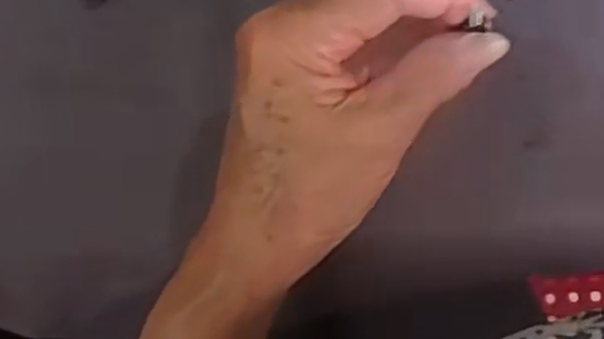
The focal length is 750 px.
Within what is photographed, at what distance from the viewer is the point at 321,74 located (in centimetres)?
24.2

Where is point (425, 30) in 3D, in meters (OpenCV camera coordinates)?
(0.046, -0.051, 0.271)

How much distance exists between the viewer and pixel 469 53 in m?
0.258

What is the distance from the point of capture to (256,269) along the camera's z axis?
0.254 m

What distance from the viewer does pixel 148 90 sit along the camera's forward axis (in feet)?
1.139

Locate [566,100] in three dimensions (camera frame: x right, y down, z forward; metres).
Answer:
(0.108, -0.028, 0.291)

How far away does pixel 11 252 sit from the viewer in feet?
1.114

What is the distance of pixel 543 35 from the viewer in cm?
29.6

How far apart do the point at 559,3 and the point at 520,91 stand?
0.135 feet

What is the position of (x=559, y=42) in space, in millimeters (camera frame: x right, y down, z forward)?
(106, -53, 295)

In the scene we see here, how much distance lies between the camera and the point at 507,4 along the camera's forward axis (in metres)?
0.303

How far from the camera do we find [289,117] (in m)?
0.243

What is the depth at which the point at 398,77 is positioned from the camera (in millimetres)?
252
